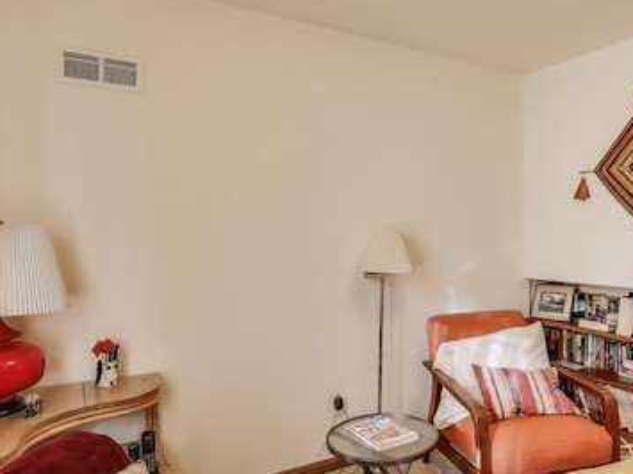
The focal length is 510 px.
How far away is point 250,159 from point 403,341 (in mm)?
1413

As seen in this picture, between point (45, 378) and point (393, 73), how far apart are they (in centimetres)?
237

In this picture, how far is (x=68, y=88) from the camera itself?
7.96 feet

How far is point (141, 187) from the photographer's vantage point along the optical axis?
8.26 ft

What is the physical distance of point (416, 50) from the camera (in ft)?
10.3

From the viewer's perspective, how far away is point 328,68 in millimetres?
2909

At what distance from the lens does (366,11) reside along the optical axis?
2669 mm

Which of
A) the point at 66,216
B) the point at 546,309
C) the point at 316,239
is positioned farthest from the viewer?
the point at 546,309

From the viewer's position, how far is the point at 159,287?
99.9 inches

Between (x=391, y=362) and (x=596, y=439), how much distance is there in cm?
125

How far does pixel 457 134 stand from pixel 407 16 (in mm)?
884

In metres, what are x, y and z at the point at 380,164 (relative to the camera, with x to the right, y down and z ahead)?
(0.40, -0.43, 3.04)

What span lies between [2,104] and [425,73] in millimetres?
2182

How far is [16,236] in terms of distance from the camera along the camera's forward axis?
6.44 feet

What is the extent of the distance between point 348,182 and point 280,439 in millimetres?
1464

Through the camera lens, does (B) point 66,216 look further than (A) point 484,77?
No

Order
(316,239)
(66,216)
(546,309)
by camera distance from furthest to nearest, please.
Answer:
(546,309)
(316,239)
(66,216)

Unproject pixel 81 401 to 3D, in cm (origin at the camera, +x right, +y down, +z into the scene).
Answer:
(-90, 65, 214)

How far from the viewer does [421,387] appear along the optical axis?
10.3 feet

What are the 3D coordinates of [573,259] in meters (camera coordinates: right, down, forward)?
(1.71, 0.15, 3.14)

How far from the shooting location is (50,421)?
198cm

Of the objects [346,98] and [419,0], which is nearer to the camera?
[419,0]

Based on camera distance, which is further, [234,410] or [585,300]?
[585,300]
